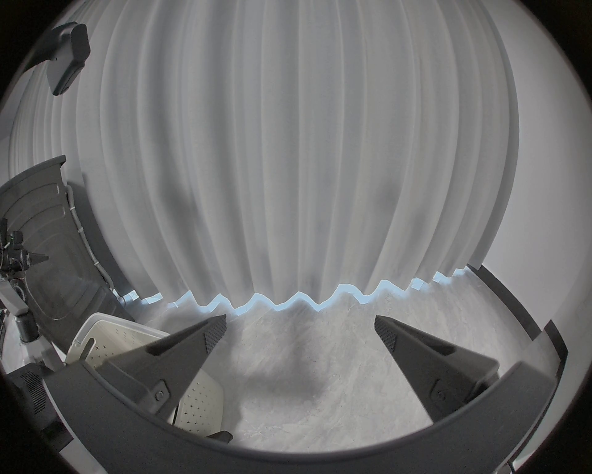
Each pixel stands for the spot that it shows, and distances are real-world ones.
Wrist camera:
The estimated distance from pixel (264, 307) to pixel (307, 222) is 0.47 metres.
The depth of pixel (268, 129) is 0.38 metres.
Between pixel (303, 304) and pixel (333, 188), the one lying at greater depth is pixel (303, 304).
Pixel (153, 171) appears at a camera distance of 0.38 metres.
